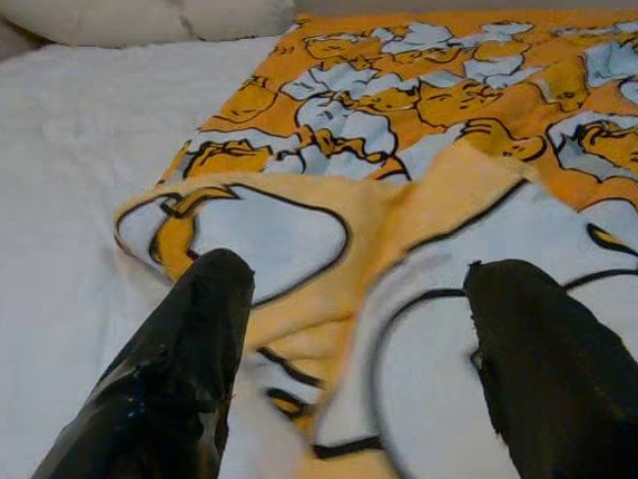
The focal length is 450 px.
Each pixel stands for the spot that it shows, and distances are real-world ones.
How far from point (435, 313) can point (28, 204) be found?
48.4 cm

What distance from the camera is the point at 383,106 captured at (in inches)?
24.20

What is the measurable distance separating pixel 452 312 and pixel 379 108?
42.3 centimetres

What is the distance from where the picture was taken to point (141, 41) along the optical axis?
1.063 metres

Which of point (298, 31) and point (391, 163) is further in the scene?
point (298, 31)

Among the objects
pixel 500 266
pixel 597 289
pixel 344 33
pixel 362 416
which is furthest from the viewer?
pixel 344 33

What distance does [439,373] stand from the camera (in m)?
0.215

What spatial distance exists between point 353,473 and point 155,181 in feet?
1.412

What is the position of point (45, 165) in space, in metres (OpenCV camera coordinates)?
(-0.358, -0.097, 0.595)

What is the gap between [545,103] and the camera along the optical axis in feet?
1.901

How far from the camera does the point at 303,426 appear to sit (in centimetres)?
22.2

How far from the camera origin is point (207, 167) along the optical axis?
0.515m

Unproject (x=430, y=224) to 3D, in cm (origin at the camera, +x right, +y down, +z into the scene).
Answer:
(7.3, -1.0, 29.4)

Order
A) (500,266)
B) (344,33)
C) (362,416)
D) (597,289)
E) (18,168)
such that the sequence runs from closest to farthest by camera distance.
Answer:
(500,266), (362,416), (597,289), (18,168), (344,33)

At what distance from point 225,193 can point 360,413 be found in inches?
8.14

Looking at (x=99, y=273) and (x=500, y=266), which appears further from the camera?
(x=99, y=273)

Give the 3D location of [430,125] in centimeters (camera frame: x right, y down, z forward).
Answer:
(14.0, -14.4, 56.7)

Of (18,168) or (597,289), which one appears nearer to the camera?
(597,289)

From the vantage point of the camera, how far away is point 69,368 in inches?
12.51

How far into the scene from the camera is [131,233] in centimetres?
35.8

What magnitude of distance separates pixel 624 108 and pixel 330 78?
414mm

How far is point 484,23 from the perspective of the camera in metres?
0.931

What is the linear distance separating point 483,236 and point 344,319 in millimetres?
102
